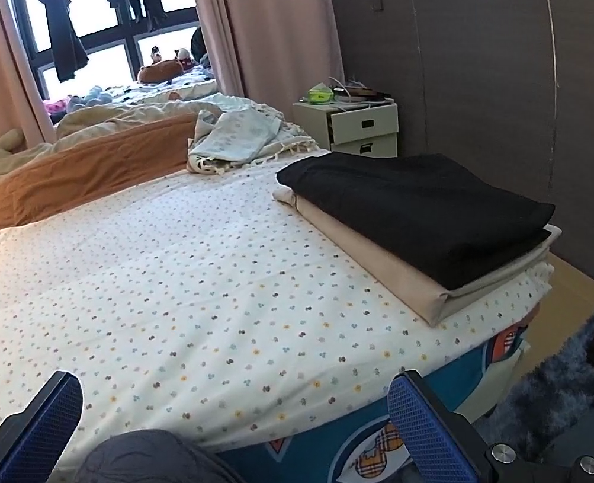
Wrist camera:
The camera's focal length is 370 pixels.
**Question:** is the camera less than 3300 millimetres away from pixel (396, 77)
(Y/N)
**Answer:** Y.

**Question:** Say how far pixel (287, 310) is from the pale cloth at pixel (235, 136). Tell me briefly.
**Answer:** About 767 millimetres, straight-line.

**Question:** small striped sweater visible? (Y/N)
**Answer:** N.

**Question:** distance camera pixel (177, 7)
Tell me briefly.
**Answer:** Approximately 2272 millimetres.

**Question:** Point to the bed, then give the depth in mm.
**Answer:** (170, 278), 524 millimetres

